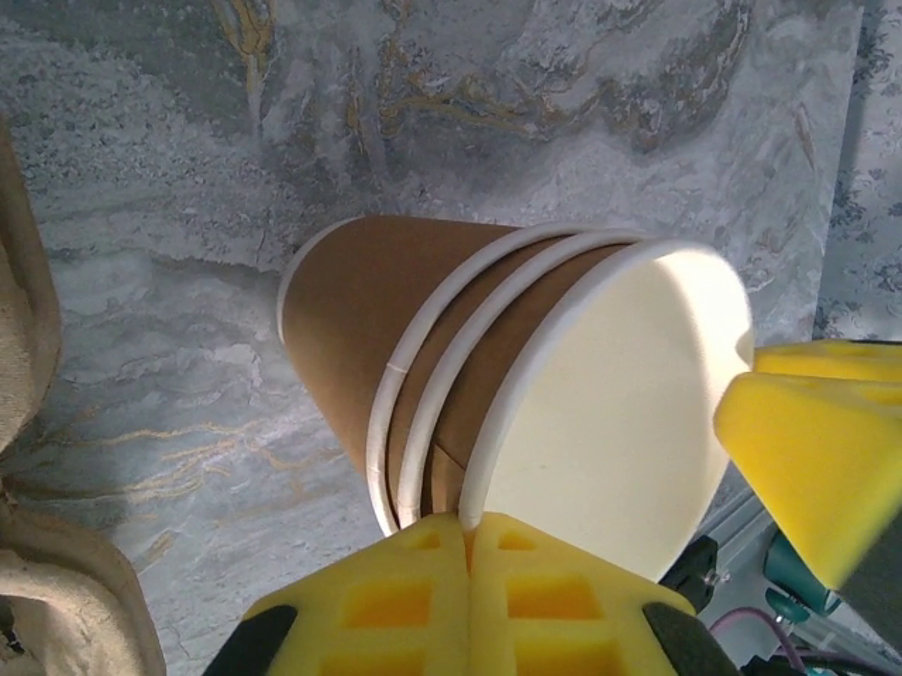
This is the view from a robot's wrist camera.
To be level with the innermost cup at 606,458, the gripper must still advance 4.1 cm.
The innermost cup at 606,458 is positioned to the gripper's right.
